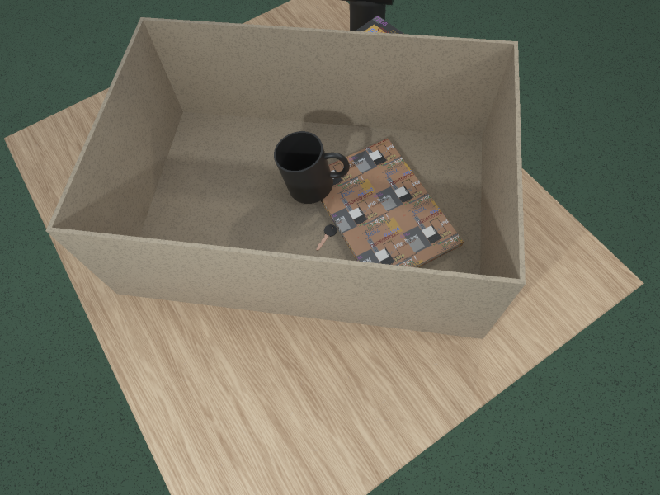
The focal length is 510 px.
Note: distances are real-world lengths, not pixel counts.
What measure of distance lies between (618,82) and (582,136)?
0.34 metres

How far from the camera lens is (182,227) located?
0.90m

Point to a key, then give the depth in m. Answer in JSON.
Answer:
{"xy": [327, 233], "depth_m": 0.878}

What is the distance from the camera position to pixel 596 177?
6.306 feet

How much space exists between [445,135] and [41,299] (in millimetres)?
1540

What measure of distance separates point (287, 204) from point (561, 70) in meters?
1.78

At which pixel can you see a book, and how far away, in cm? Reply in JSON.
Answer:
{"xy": [387, 210], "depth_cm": 88.0}

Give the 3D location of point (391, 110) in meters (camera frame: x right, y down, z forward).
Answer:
(0.113, -0.252, 0.931)

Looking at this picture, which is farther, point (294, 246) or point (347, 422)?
point (294, 246)

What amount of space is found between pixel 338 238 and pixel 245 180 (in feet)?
0.69

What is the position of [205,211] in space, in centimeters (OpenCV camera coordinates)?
(-22.3, -6.4, 91.2)

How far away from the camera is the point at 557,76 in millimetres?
2158

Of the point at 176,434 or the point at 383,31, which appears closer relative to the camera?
the point at 176,434

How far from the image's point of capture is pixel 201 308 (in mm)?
832

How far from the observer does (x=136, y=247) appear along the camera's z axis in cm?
66.1

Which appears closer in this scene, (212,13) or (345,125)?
(345,125)

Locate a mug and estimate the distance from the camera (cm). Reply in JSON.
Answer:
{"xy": [302, 157], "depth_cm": 90.0}

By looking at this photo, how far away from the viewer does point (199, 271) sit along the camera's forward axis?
0.71 metres

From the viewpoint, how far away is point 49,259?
1.86 metres

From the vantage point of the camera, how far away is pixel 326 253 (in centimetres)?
86.4
